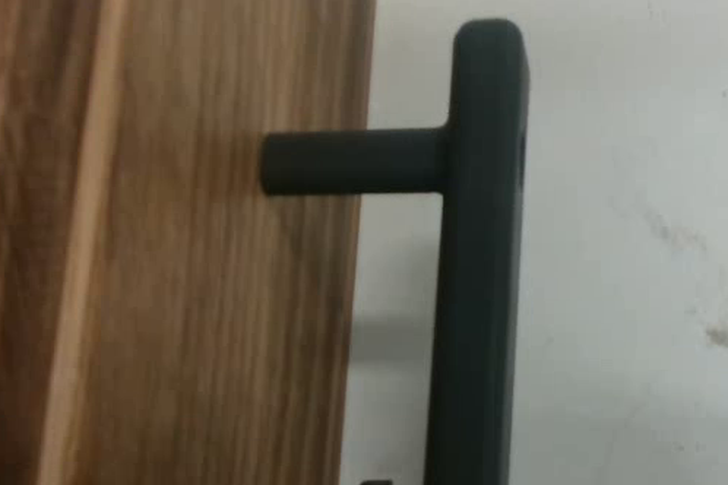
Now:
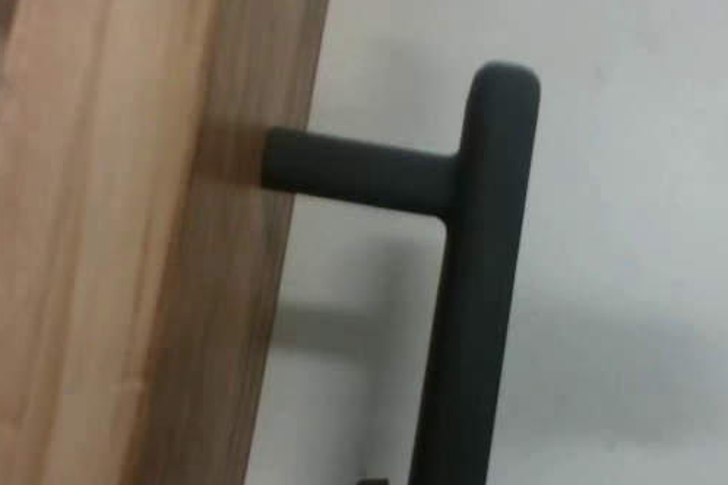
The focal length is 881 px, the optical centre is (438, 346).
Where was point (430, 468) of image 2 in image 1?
moved
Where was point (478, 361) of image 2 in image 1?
moved
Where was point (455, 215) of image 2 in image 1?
moved
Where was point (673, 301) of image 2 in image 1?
out of view
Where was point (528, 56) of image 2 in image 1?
out of view
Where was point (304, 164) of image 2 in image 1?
moved
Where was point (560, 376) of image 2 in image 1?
out of view
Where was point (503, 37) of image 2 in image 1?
out of view
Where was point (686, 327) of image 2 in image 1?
out of view
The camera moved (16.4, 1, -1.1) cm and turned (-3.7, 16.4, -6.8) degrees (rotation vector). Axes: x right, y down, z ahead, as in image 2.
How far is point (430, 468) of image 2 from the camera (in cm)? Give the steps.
Match in image 1: it moved, so can't triangulate
Estimated depth ≈ 16.2 cm
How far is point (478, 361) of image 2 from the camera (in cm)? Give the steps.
Match in image 1: it moved, so can't triangulate
Estimated depth ≈ 16.3 cm
